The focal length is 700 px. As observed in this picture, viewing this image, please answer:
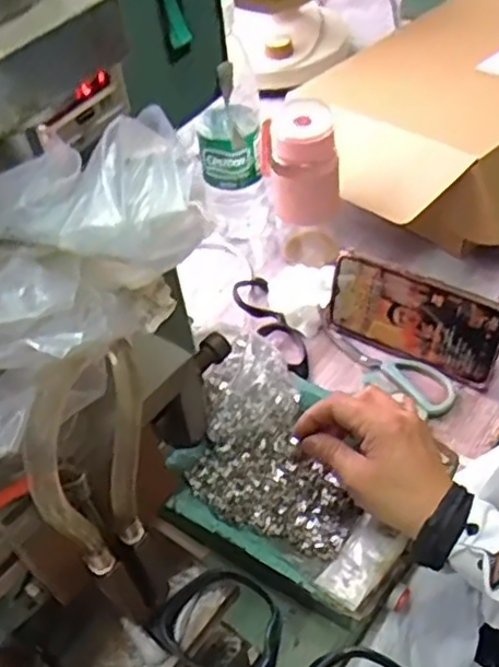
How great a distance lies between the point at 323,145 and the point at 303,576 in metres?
0.41

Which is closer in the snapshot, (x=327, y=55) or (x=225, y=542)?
(x=225, y=542)

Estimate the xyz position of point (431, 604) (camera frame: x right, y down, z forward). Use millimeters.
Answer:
(139, 205, 499)

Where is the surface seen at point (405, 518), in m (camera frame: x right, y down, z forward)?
(0.098, 0.116, 0.422)

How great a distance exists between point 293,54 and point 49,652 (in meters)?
0.90

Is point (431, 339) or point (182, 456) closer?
point (182, 456)

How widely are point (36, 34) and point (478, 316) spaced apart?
49.7 centimetres

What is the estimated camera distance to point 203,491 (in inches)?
19.52

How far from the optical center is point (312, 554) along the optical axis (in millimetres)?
455

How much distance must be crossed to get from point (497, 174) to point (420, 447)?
383 millimetres

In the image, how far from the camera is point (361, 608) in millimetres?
419

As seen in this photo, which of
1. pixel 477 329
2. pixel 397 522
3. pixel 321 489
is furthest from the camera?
pixel 477 329

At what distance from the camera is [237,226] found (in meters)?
0.84

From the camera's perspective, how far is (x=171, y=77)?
1.104 ft

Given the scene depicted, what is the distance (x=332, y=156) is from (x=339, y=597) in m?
0.42

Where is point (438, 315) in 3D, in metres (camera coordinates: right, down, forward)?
(0.169, -0.014, 0.624)

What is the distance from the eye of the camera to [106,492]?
25.1 centimetres

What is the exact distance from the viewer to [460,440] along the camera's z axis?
583 millimetres

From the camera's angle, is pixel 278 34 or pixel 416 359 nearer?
pixel 416 359

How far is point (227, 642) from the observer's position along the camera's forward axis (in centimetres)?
36.1

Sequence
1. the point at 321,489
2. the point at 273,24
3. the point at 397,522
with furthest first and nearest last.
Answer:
the point at 273,24 → the point at 321,489 → the point at 397,522

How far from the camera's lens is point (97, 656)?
0.30 meters

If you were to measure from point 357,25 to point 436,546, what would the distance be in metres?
1.04
